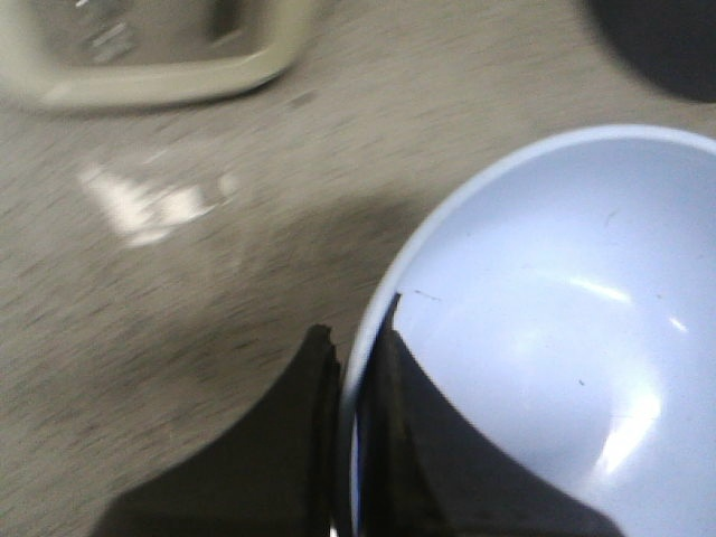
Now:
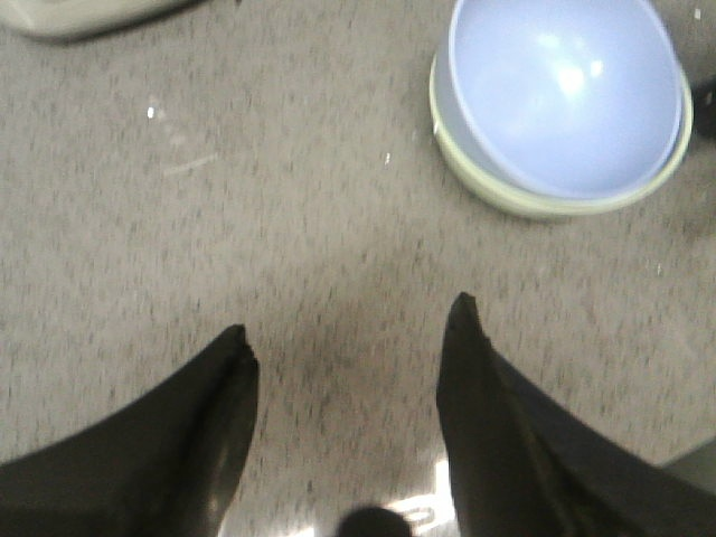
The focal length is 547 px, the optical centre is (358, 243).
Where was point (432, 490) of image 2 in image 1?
out of view
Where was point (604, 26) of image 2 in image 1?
out of view
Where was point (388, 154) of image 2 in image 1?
hidden
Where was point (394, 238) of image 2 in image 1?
hidden
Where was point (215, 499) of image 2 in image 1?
on the gripper
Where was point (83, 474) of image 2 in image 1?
on the gripper
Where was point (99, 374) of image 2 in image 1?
out of view
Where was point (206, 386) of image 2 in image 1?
on the gripper
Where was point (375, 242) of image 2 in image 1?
hidden
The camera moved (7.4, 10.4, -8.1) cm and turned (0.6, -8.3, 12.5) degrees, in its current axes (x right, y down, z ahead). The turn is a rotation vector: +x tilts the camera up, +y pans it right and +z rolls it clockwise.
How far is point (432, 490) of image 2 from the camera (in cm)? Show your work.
Match in image 1: out of view, so can't triangulate
Depth ≈ 27.1 cm
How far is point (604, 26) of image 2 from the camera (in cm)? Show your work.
Match in image 1: out of view, so can't triangulate
Depth ≈ 30.6 cm
